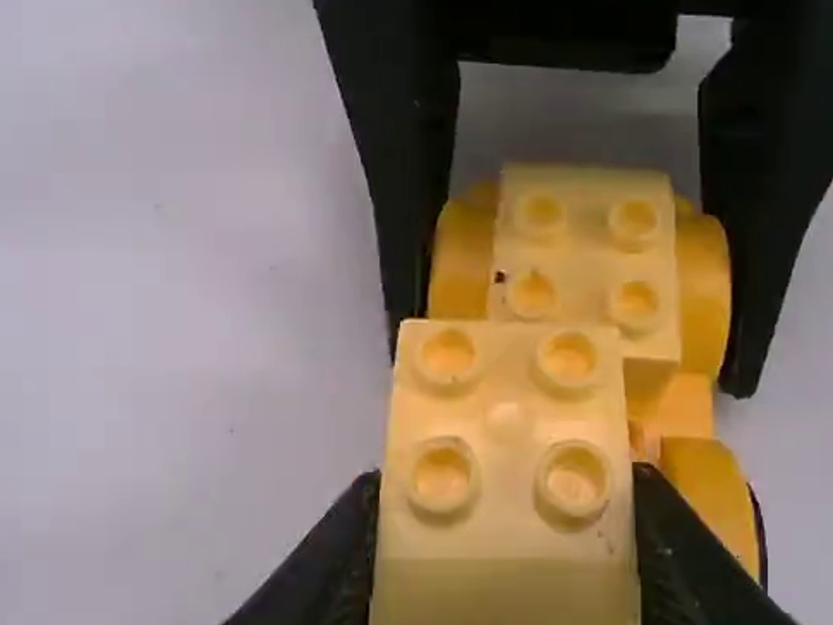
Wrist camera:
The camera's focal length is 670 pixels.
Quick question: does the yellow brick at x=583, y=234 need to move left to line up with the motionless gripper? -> Yes
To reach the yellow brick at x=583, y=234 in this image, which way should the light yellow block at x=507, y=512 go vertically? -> Up
